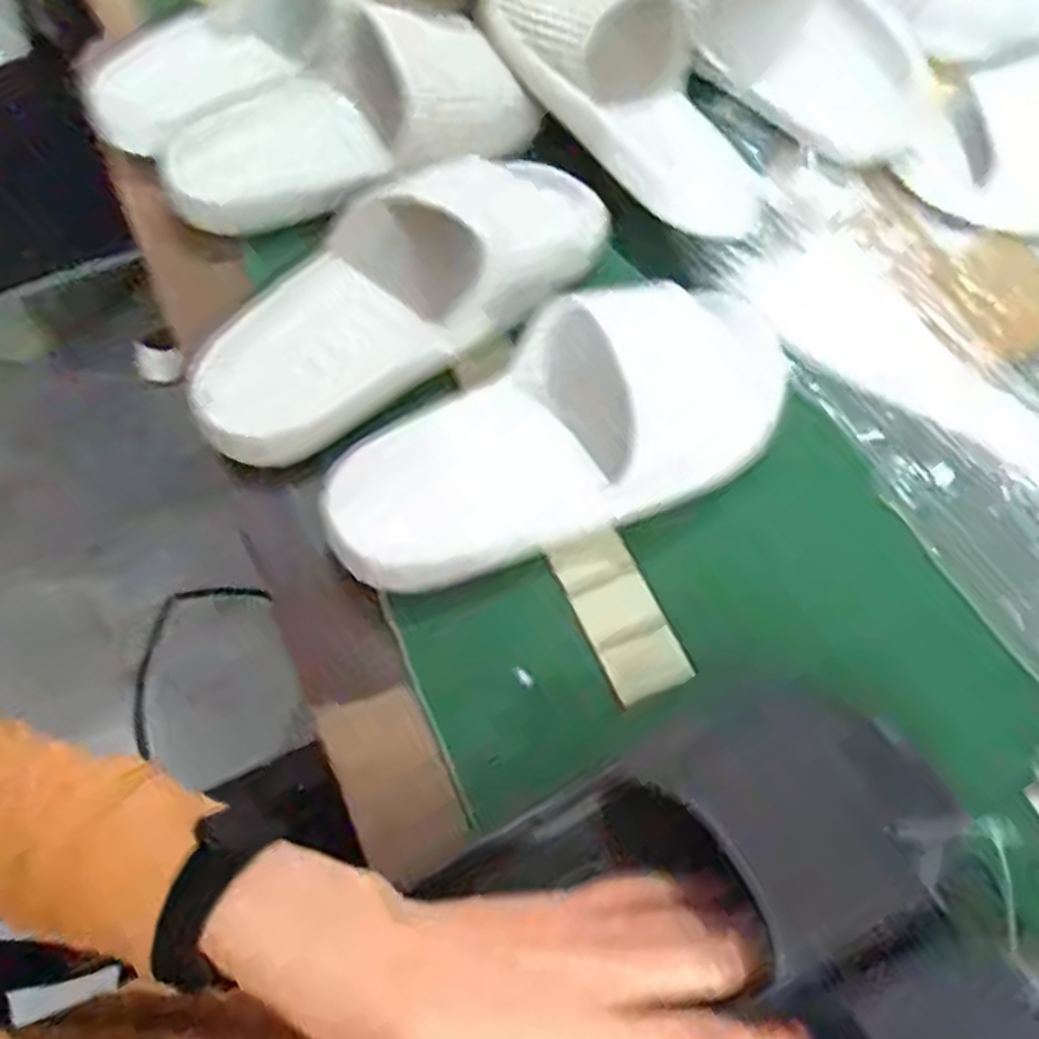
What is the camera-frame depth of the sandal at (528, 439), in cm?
44.2
